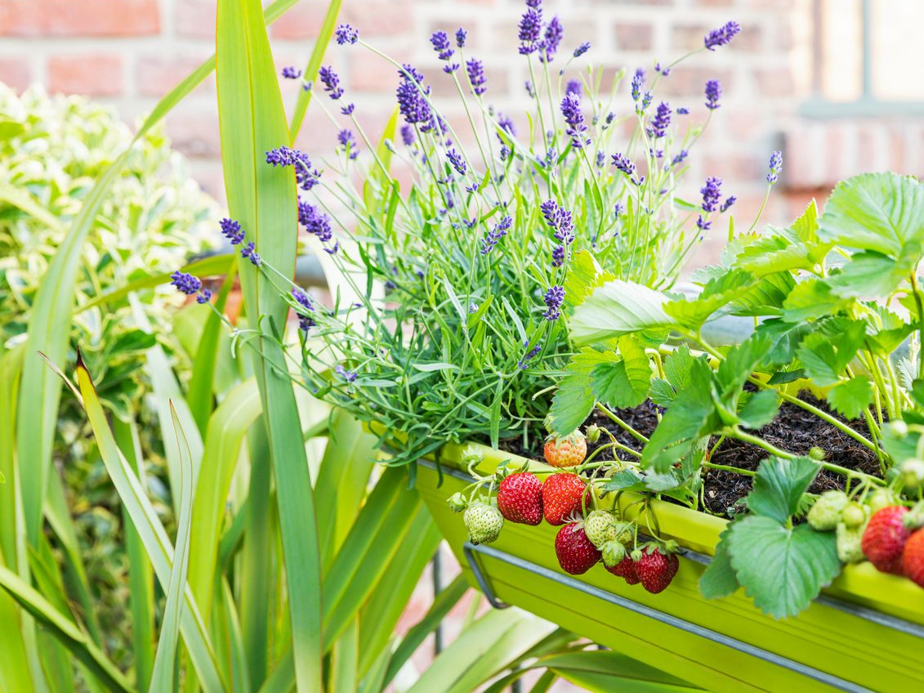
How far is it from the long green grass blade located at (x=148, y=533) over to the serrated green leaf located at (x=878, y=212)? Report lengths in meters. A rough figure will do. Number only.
0.49
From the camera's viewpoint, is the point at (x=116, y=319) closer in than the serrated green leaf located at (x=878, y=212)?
no
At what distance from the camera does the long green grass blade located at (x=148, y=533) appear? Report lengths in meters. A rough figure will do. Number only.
0.88
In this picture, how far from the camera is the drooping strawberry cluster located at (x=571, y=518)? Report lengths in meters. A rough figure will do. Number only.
0.75
